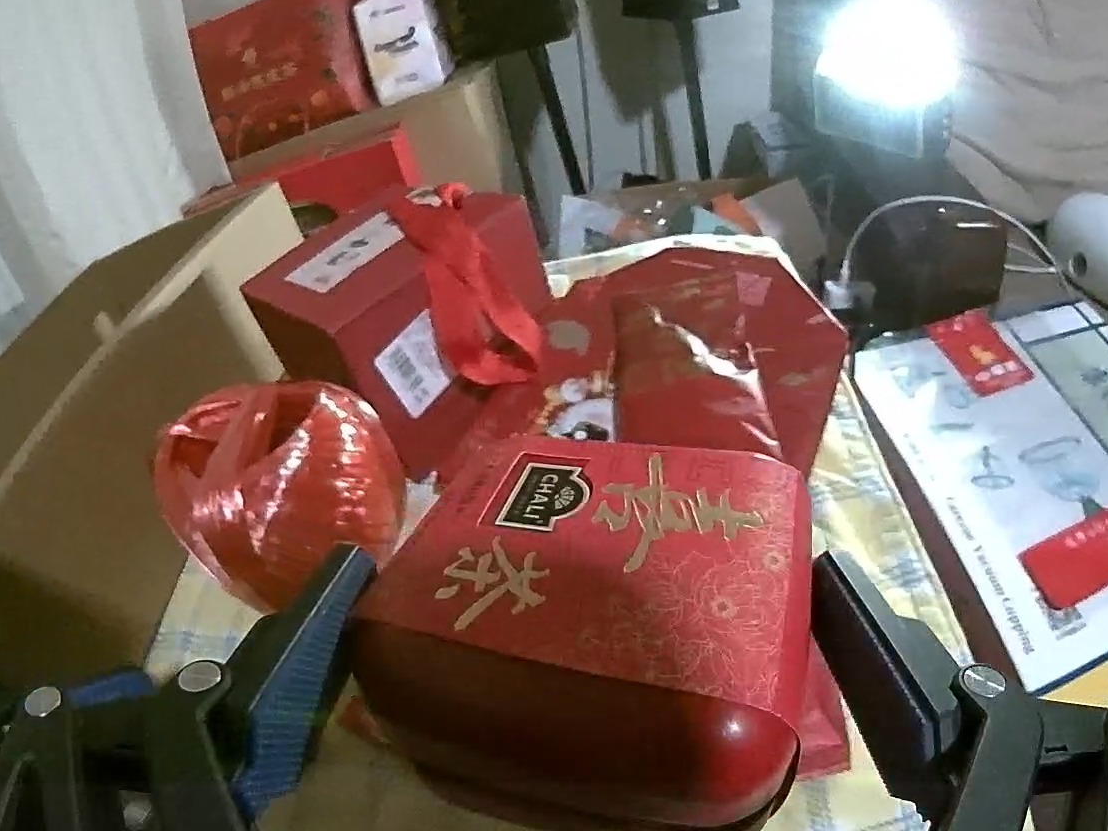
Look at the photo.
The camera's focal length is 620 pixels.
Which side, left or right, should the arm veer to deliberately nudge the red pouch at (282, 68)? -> left
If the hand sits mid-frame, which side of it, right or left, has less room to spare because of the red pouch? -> left
